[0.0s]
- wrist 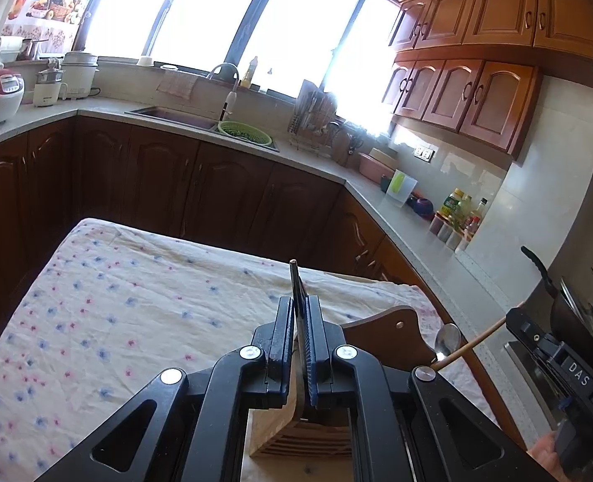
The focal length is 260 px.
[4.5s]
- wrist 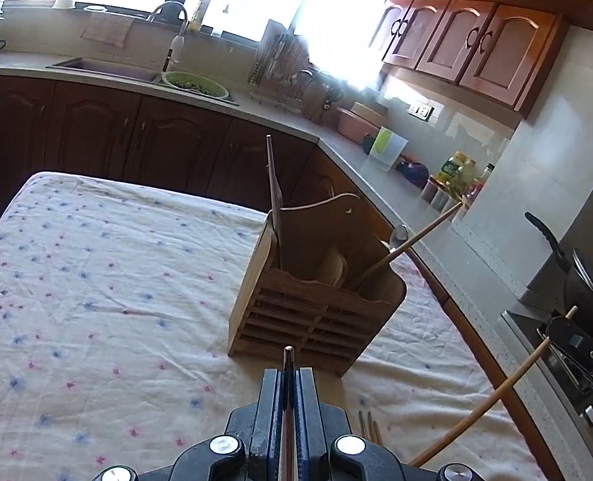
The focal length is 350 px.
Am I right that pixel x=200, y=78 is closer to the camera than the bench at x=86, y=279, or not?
No
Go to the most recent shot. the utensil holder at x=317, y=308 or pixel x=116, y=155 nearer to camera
The utensil holder at x=317, y=308
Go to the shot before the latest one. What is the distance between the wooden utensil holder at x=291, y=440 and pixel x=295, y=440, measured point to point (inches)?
0.1 inches
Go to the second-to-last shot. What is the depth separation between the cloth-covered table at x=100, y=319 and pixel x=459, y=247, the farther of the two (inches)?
26.1 inches
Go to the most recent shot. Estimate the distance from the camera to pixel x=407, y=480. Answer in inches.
2.6 inches
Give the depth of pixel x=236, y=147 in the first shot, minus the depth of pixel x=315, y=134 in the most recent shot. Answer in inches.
-14.4 inches
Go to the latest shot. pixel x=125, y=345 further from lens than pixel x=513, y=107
No
